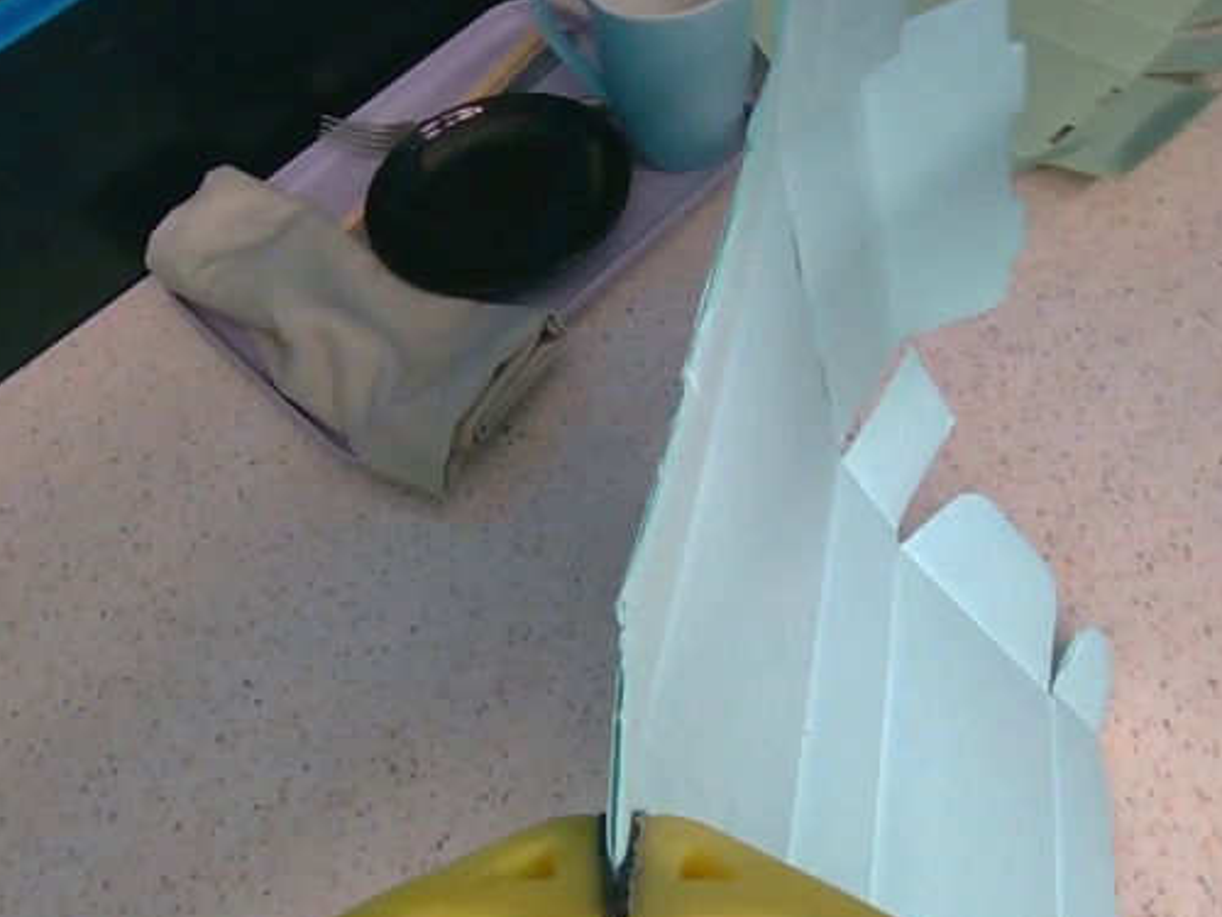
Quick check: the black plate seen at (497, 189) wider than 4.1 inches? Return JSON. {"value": true}
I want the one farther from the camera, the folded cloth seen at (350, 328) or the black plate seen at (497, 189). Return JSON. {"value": "black plate"}
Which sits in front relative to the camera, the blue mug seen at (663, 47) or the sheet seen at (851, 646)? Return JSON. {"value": "sheet"}
